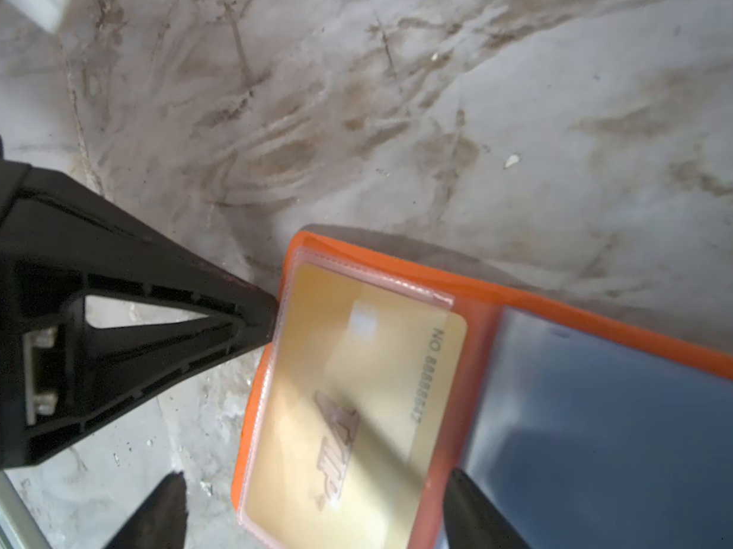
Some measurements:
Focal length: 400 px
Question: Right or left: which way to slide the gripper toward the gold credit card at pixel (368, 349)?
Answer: right

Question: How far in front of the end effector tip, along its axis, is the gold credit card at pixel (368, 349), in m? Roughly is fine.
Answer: about 0.03 metres

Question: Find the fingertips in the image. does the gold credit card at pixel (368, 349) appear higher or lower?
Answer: higher

